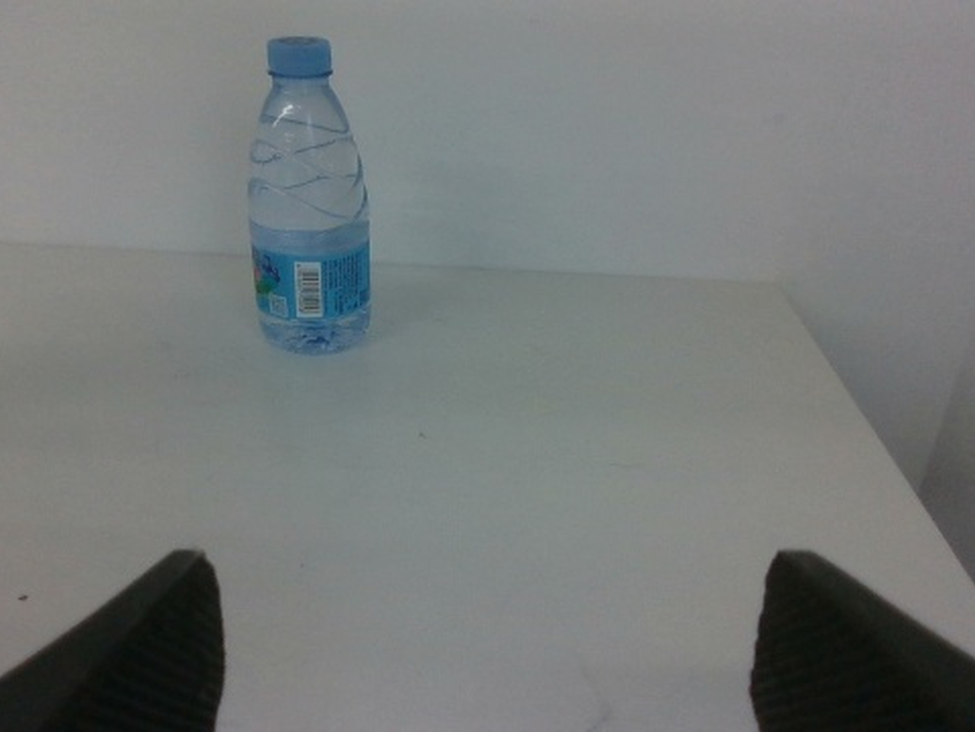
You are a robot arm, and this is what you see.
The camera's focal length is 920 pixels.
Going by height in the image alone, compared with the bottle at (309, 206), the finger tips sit lower.
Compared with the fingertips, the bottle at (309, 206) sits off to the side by 80 mm to the left.
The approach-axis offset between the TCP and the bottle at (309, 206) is 383 mm.
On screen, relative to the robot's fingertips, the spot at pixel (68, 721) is lower.
